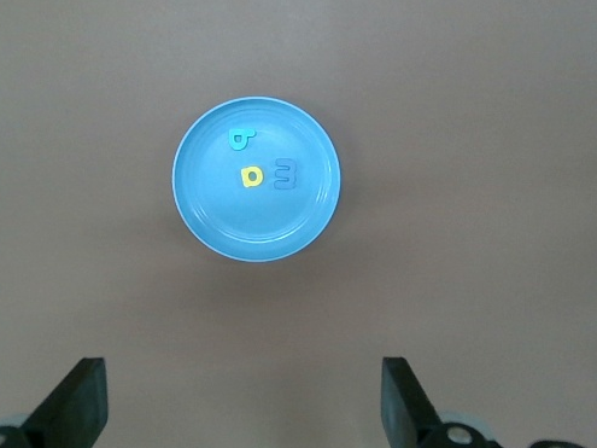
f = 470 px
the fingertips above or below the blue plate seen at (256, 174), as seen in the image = below
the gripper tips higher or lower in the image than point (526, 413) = higher
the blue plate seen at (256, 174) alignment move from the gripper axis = left: 1.3 cm, up: 4.7 cm
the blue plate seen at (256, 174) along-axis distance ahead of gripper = 40.8 cm
